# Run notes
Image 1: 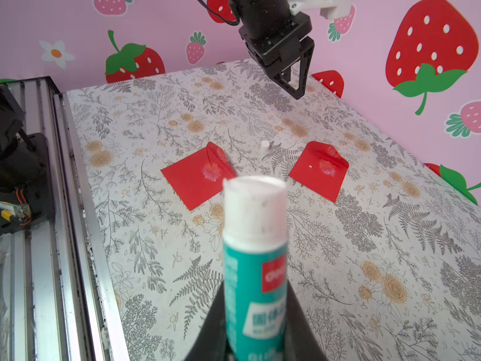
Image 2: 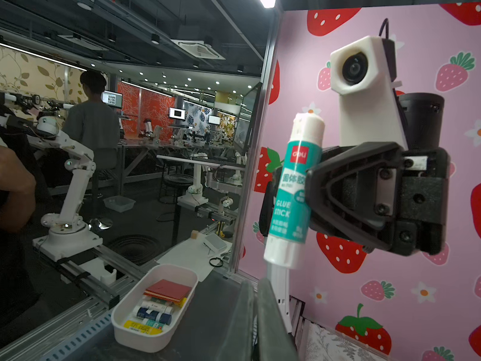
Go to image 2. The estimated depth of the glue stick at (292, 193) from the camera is 10.8 cm.
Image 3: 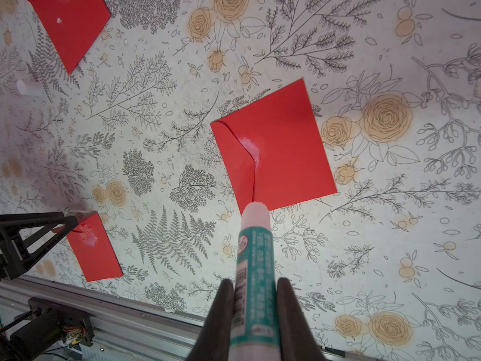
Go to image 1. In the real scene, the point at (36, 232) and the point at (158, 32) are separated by 52.5 cm, point to point.
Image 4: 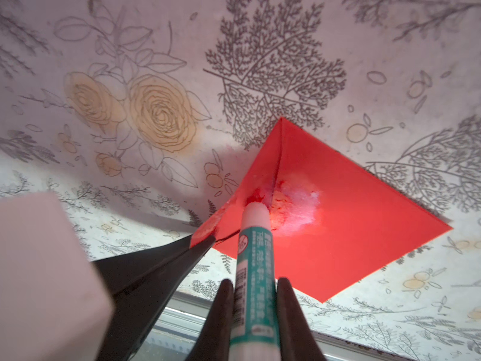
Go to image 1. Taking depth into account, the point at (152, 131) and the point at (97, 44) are 28.0 cm apart.
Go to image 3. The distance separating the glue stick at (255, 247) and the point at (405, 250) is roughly 16.4 cm.
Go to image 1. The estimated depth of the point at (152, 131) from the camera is 46.0 cm.
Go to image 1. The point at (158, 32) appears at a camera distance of 57.3 cm.
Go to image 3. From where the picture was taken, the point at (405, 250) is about 17.2 cm away.
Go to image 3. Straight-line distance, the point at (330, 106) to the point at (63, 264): 51.0 cm.
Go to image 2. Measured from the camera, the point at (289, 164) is 11.4 cm away.
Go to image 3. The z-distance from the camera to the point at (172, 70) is 23.1 cm.
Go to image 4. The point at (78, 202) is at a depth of 16.6 cm.
